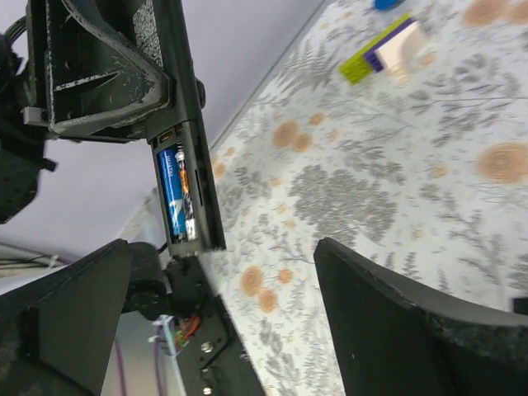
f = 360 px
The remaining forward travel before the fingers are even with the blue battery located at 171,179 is 3.8 centimetres.
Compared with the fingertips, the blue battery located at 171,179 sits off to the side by 2.5 centimetres to the left.
